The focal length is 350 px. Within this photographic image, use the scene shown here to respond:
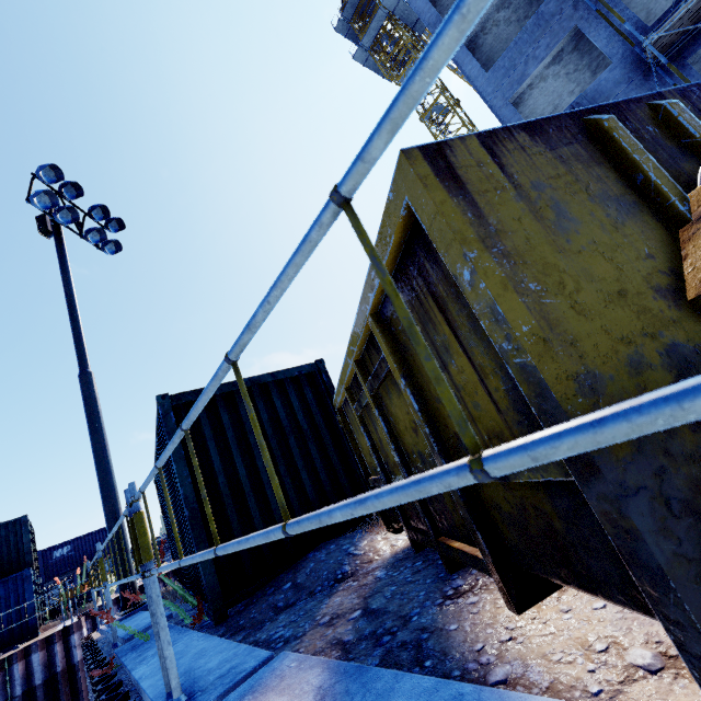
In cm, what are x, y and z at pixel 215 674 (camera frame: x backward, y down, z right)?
(-237, 218, -91)

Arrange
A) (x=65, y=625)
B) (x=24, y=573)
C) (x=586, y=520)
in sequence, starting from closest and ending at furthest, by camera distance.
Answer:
(x=586, y=520) → (x=65, y=625) → (x=24, y=573)

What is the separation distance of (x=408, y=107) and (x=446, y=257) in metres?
0.64

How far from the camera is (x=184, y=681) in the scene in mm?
2477

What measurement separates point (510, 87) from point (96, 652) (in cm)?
2098

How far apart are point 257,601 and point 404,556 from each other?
5.70 ft

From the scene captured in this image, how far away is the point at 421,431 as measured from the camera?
6.16 ft

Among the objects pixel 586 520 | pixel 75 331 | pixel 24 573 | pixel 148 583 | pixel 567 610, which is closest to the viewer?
pixel 586 520

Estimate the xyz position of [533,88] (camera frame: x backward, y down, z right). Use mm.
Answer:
(-15406, -11531, 8064)

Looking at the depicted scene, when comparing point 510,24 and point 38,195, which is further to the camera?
point 510,24

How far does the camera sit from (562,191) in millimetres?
1145

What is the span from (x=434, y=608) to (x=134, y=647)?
4.43 metres

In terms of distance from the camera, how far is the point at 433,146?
45.5 inches

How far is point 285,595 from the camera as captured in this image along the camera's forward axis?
11.4 ft

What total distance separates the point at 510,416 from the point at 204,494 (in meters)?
1.19

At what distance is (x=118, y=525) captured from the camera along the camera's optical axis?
3346 mm

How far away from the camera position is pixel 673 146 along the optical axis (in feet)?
4.25

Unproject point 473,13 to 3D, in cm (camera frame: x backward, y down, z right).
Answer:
(-42, -41, 15)

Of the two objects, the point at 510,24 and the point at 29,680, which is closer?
the point at 29,680

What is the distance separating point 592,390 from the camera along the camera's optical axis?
2.93ft

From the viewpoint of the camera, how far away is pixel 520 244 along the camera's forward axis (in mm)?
1042

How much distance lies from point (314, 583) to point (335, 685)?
1943 mm

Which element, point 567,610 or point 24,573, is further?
point 24,573
